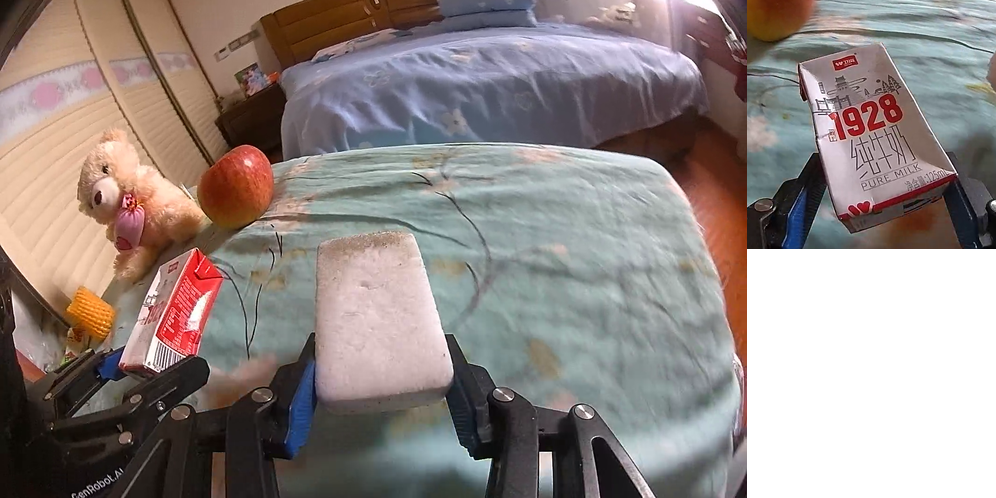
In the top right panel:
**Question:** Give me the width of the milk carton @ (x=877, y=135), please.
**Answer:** About 4.6 centimeters

